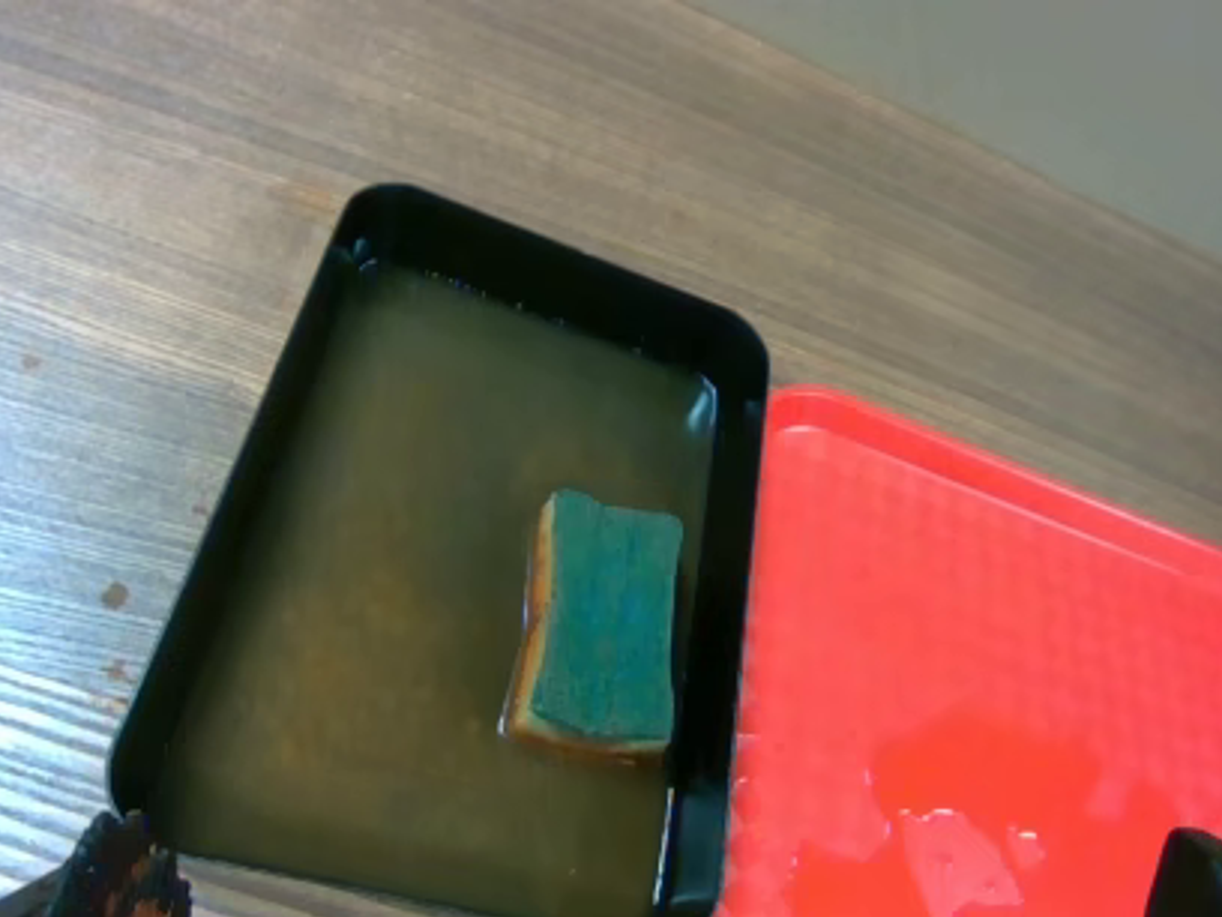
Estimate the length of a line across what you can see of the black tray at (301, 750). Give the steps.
Real size ≈ 25.9 cm
Edge pixels: (401, 891), (535, 236)
Size in the image = √((535 − 401)² + (891 − 236)²) = 669 px
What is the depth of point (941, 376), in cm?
52.8
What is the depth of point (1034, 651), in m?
0.461
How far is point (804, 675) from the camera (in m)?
0.405
